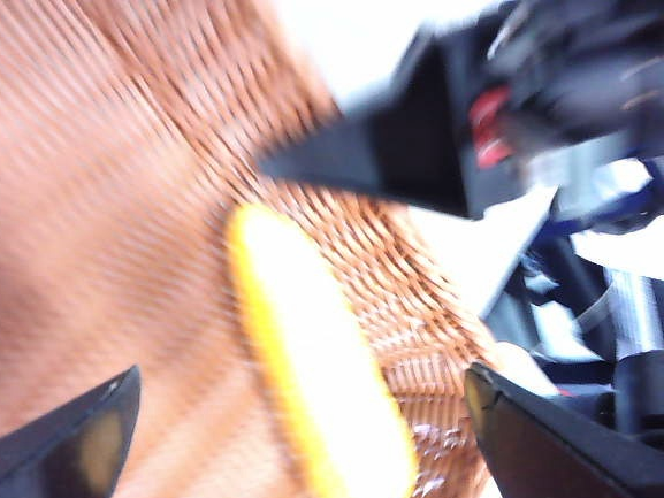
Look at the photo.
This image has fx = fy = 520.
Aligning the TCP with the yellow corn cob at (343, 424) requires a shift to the right.
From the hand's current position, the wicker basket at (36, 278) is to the left.
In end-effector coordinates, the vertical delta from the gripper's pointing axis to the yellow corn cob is 3.2 in down.
